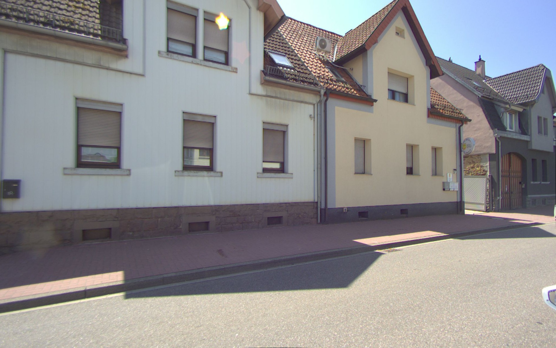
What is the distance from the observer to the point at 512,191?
1854 cm

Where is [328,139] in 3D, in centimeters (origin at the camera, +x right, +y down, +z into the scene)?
(171, -125, 1018)

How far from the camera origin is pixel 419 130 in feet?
42.5

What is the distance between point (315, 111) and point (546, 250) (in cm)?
706

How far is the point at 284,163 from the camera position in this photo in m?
9.48

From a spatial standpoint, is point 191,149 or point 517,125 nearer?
point 191,149

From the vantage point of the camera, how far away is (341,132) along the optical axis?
1052cm

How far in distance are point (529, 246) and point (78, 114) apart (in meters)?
11.1

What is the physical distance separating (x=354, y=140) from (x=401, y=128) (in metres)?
2.56

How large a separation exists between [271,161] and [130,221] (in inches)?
176

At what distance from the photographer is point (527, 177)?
63.2ft

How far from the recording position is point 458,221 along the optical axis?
10497 millimetres

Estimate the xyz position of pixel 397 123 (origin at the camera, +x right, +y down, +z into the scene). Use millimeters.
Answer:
(5031, -2163, 12215)

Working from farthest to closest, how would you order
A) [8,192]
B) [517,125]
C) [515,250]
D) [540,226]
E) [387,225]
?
[517,125] > [540,226] > [387,225] > [515,250] > [8,192]

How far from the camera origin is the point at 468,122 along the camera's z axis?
17.8 m

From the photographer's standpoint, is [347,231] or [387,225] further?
[387,225]

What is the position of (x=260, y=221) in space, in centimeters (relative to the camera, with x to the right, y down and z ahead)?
(-62, 137, 889)

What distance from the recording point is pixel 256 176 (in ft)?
29.0

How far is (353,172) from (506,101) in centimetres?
1322

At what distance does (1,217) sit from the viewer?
19.2 ft

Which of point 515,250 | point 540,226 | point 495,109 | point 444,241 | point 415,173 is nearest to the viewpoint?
point 515,250

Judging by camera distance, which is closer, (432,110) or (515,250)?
(515,250)

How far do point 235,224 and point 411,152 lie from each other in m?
8.99
